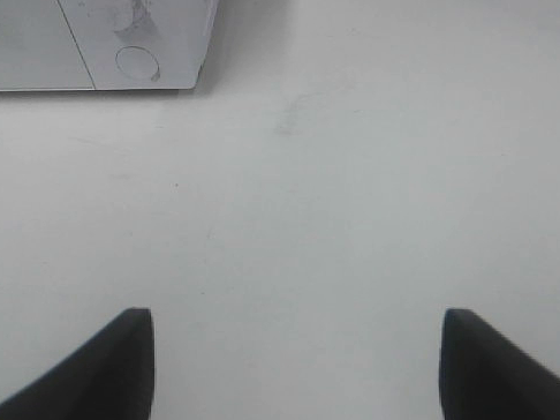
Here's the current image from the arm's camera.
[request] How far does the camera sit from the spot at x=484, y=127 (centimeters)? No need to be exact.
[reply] 49 centimeters.
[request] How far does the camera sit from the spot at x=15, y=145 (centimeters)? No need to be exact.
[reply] 52 centimeters.
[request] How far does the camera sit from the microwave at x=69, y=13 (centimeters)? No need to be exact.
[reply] 47 centimeters.
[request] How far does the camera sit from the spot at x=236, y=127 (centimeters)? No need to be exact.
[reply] 51 centimeters.
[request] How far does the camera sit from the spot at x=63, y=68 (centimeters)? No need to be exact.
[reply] 51 centimeters.
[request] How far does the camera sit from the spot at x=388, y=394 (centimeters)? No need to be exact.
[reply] 35 centimeters.
